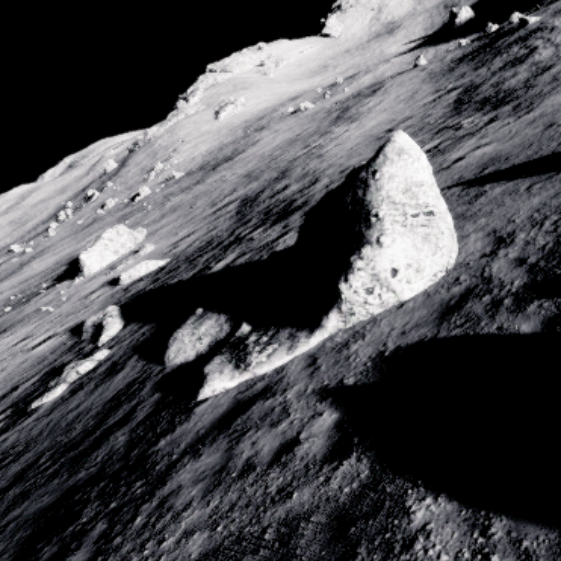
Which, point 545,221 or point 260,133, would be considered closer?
point 545,221

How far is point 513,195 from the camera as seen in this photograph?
38.4 feet

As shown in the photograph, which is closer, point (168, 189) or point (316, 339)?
point (316, 339)

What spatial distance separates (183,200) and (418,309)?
46032mm

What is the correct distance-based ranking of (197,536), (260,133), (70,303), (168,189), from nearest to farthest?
(197,536) → (70,303) → (168,189) → (260,133)

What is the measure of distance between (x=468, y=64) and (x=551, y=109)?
31701 mm

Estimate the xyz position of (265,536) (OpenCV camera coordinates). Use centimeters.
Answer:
(-18, 301, 561)

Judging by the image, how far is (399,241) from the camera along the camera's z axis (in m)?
9.39

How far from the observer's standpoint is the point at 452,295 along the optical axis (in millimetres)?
8640

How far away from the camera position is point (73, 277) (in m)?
38.8

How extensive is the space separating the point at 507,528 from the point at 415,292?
559 cm

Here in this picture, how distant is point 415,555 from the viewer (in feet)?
14.1

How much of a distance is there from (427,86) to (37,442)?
1794 inches

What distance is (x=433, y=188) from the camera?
32.5 ft

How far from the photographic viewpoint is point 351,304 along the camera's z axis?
9416mm

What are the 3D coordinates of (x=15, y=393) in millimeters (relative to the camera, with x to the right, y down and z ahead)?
(-10209, 4379, 18684)

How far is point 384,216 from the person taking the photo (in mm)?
9690

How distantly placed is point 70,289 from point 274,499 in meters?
31.8

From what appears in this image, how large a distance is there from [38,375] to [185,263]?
9153 millimetres

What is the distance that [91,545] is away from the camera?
735 cm

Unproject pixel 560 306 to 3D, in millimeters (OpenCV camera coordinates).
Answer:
(3954, 363, 6776)

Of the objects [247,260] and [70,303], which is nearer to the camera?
[247,260]

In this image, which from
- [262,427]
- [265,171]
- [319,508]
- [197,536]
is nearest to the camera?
[319,508]
